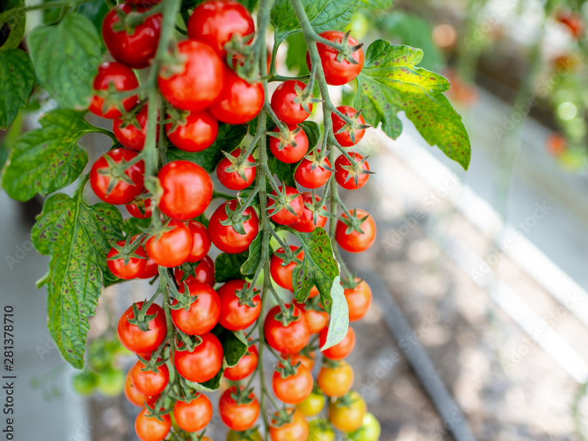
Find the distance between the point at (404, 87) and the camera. I'd estimate 302 millimeters.
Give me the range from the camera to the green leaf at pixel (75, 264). 275 millimeters.
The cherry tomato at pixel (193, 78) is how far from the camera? I'd say 218 millimeters.
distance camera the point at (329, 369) It's roughly 354 millimeters from the lens.
